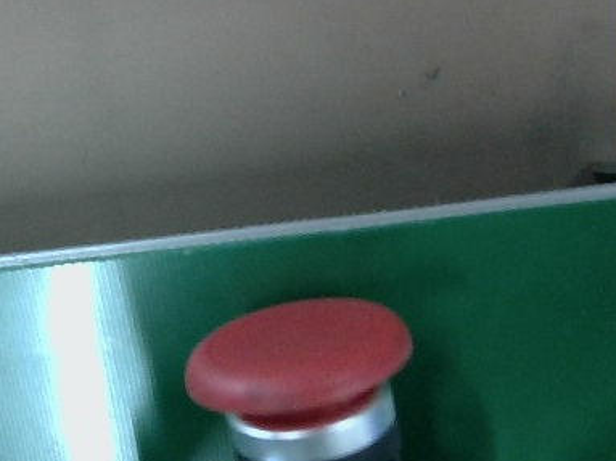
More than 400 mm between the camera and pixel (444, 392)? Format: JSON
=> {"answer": false}
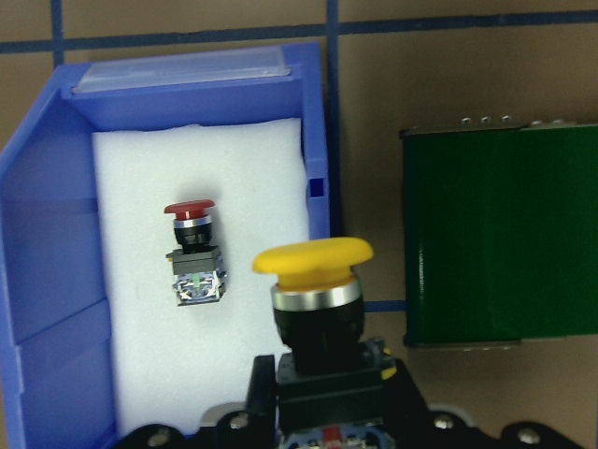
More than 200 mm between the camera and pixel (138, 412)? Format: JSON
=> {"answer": true}
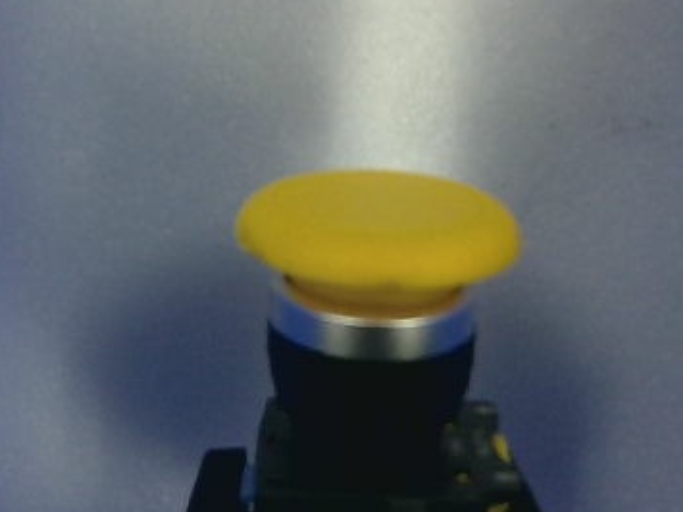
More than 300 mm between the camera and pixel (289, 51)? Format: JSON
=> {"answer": false}
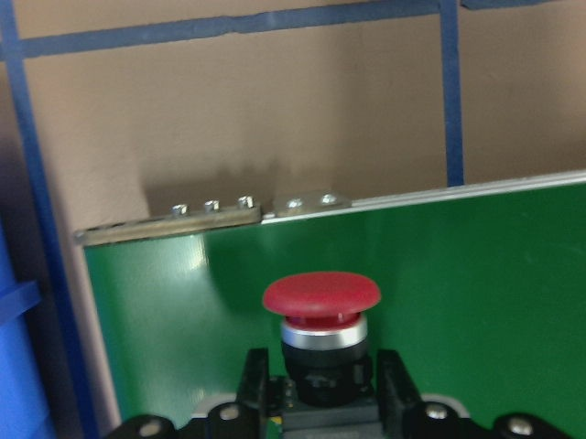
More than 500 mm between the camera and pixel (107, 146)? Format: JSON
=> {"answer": false}
